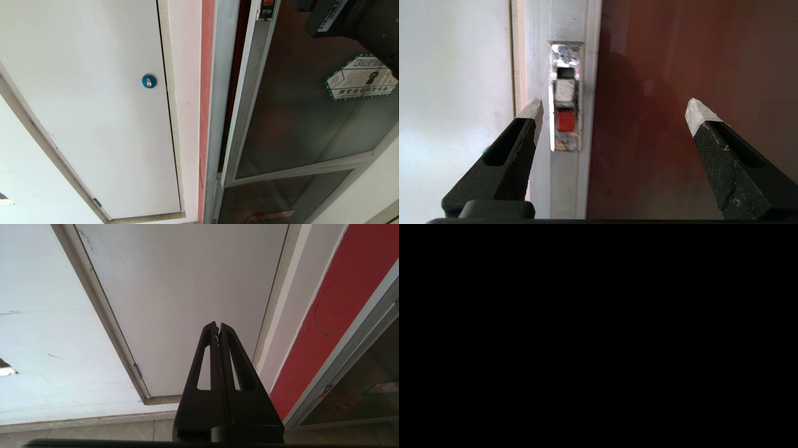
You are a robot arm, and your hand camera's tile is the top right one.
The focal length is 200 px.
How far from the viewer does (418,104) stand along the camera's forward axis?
0.30 meters

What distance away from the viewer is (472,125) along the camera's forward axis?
0.31 meters

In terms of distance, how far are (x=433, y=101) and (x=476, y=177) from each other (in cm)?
30.9

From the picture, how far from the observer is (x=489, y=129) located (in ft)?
1.02

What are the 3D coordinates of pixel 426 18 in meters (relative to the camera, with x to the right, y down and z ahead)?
(-0.228, -0.125, 0.263)

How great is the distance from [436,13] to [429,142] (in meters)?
0.20

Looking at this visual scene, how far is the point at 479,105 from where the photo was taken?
298 millimetres

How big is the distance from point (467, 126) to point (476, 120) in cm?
2.0

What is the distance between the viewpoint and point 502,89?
0.947 feet

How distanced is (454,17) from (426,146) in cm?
21.3

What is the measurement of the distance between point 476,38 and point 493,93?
0.08 m

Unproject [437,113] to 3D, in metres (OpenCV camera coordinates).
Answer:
(-0.248, 0.000, 0.306)

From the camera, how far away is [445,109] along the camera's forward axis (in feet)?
1.00

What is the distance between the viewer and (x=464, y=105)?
0.30 metres

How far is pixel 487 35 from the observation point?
0.27m

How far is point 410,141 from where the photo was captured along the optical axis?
0.32m

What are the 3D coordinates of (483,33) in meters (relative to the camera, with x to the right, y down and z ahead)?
(-0.154, -0.106, 0.266)

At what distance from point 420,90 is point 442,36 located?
92mm
